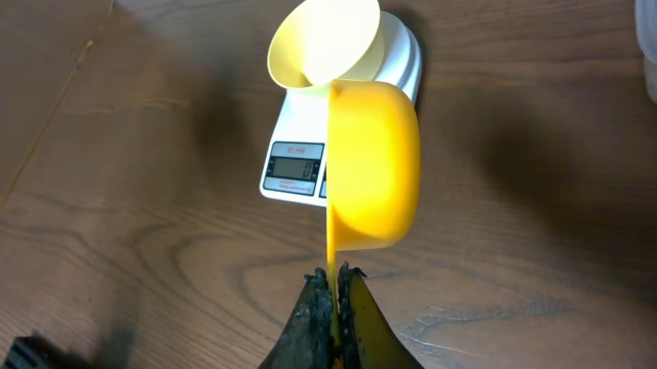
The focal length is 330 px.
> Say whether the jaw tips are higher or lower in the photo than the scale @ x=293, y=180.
Lower.
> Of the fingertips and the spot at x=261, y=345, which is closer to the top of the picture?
The fingertips.
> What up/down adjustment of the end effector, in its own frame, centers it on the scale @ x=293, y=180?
0.071 m down.
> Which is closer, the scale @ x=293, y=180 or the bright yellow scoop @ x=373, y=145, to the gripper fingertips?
The bright yellow scoop.
